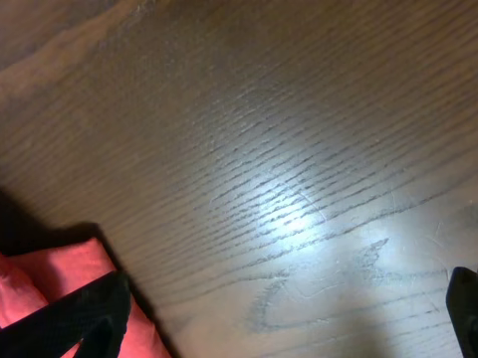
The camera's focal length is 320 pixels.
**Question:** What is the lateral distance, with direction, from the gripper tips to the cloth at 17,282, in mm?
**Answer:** left by 166 mm

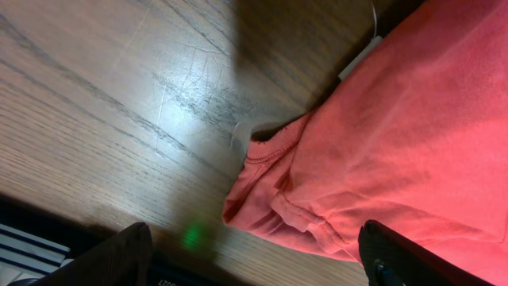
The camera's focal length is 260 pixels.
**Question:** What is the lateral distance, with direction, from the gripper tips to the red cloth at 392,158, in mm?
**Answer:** right by 89 mm

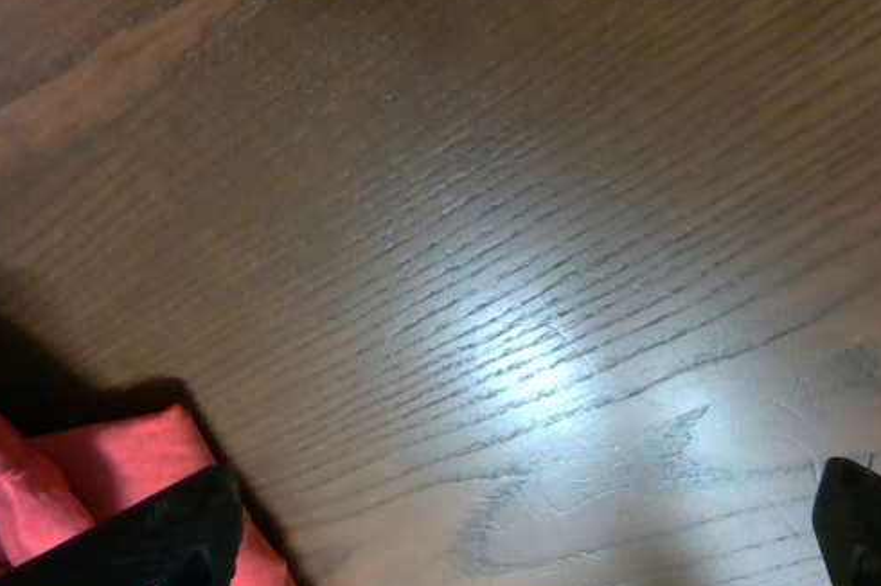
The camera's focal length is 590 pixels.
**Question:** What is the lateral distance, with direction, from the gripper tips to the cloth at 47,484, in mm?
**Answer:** left by 164 mm

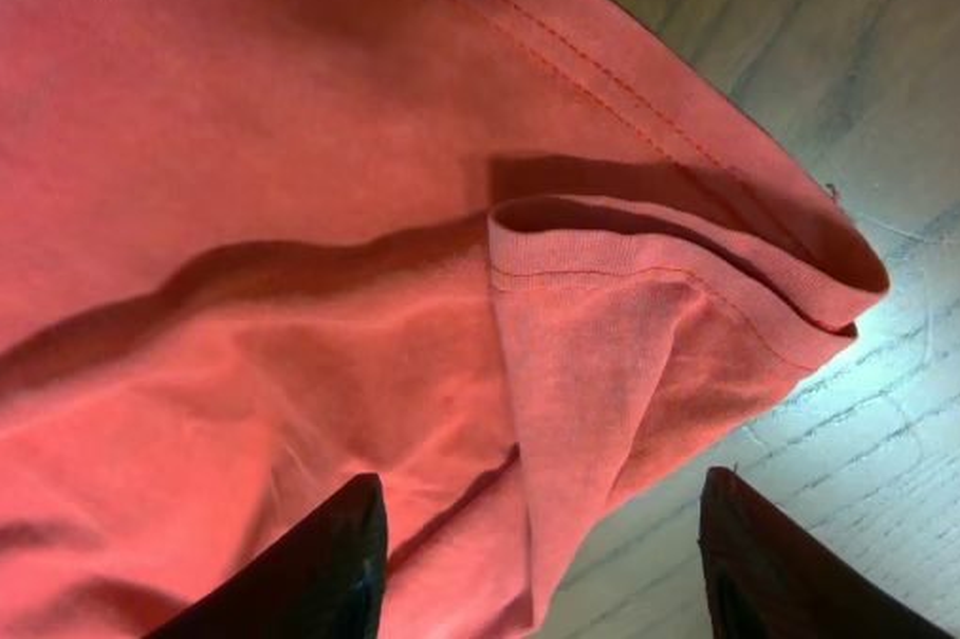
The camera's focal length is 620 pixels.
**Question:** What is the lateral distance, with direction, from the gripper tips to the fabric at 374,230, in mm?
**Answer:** left by 43 mm

